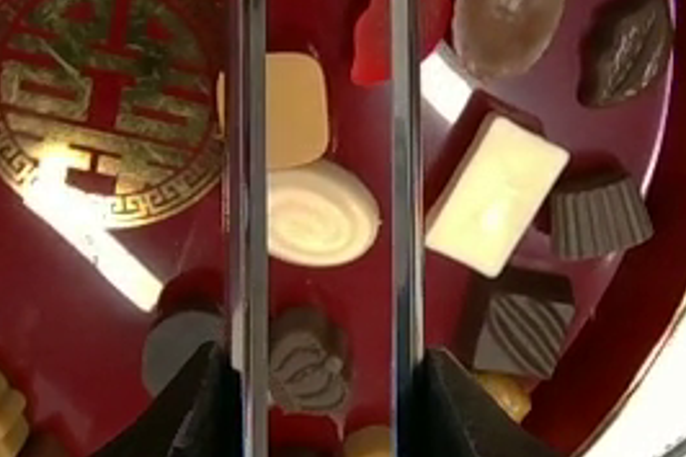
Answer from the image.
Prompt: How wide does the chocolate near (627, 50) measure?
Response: About 0.8 inches, judging by the image.

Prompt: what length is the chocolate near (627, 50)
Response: Probably 1.2 inches.

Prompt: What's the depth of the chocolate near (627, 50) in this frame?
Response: Looks like 9.4 inches.

